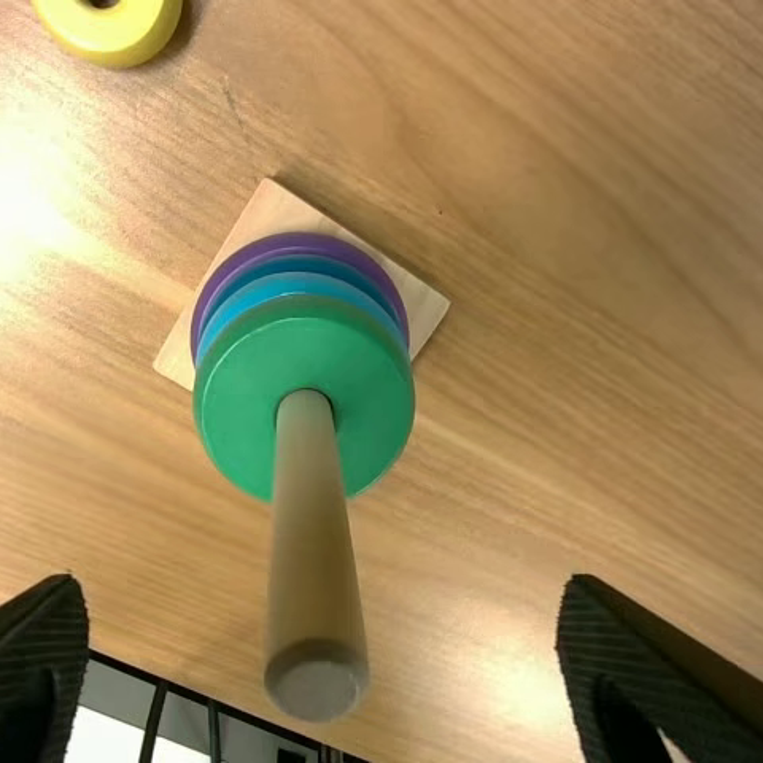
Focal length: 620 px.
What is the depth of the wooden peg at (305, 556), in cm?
9.8
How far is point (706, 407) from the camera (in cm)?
27.4
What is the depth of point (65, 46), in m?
0.200
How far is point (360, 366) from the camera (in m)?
0.151
